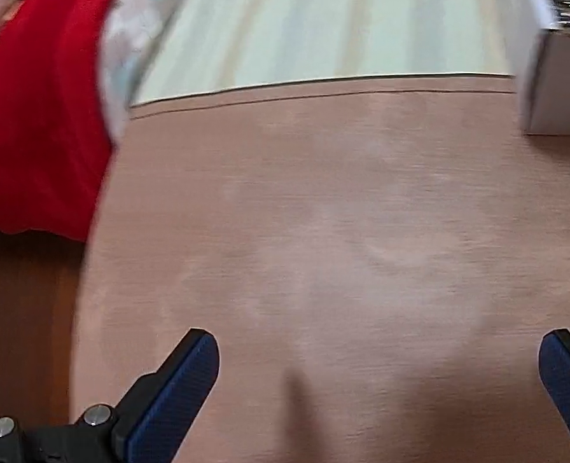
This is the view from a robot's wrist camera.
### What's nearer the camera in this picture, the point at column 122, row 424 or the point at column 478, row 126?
the point at column 122, row 424

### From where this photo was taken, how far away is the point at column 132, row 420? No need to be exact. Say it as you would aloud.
three inches

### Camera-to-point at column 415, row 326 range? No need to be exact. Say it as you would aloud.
six inches

